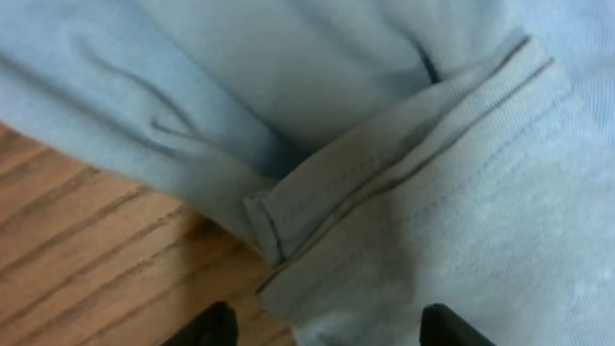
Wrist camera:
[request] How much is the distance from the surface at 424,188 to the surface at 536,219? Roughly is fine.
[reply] ~3 cm
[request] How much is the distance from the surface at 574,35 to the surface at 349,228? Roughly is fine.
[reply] ~8 cm
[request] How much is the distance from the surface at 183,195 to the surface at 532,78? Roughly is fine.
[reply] ~10 cm
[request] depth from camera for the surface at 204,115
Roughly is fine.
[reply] Roughly 12 cm from the viewpoint.
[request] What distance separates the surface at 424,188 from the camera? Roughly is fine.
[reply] 10 cm from the camera.
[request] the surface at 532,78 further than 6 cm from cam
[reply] Yes.
